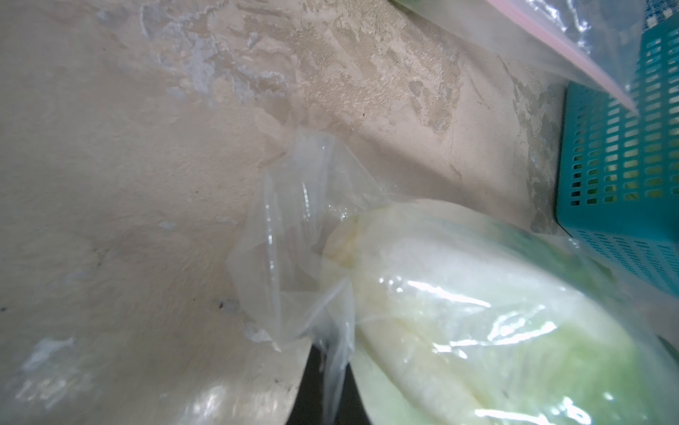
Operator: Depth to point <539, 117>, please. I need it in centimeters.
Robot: Point <539, 117> sits about 27.2 centimeters away.
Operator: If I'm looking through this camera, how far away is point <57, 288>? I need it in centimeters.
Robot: 8.2 centimeters, roughly.
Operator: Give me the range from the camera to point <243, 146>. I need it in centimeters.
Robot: That's 11.4 centimeters.
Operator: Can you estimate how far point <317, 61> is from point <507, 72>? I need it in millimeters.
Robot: Roughly 221 millimeters in a straight line.
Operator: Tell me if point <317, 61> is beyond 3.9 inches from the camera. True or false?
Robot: true
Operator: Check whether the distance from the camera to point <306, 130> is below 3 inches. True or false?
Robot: false
